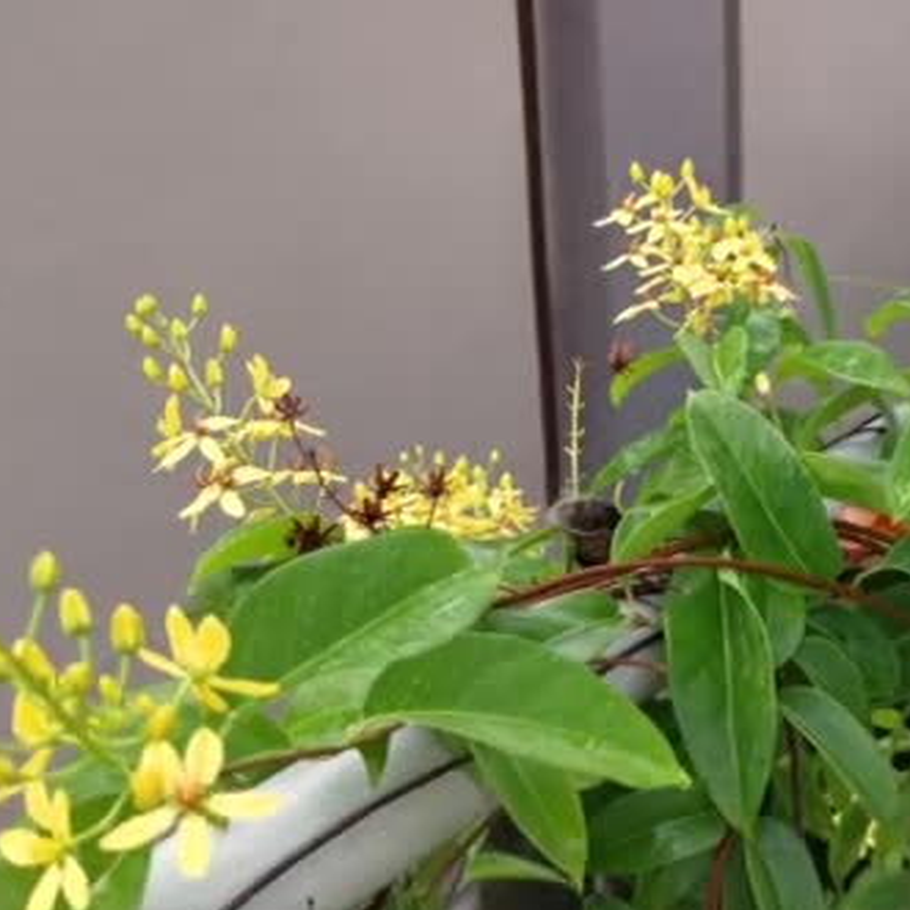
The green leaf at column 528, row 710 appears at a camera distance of 57 centimetres.
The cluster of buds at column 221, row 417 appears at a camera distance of 74 centimetres.
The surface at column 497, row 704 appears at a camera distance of 57 centimetres.
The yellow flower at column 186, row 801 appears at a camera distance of 50 centimetres.
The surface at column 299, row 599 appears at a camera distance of 59 centimetres.
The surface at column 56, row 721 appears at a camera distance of 51 centimetres.
